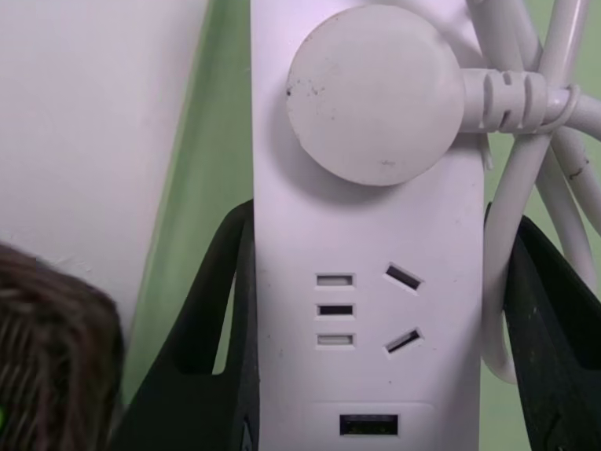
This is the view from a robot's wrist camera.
The white power strip located at <353, 375> lies at roughly 116 mm from the camera.
The depth of the point at <372, 269> is 114 mm.
The point at <76, 352> appears at a camera distance of 151 mm.
The scene depth at the point at <77, 111> is 266 mm.
The point at <536, 127> sits 101 mm from the camera.
In this image, the depth of the point at <450, 24> is roughly 109 mm.
